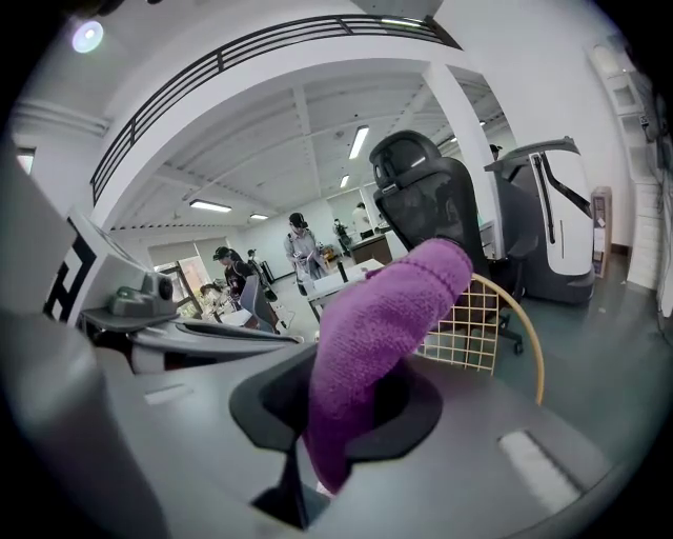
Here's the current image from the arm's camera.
lens-to-cloth located at column 384, row 316 distance	58 millimetres
the spot at column 464, row 202 → the cloth located at column 384, row 316 length	463 millimetres
line length the spot at column 466, row 350 to the spot at column 463, row 146	1921 millimetres
the spot at column 298, row 163 observed depth	2995 millimetres
sensor-to-spot at column 379, row 168 distance	505 millimetres
measured distance the spot at column 298, row 163 to the spot at column 338, row 279	2979 millimetres
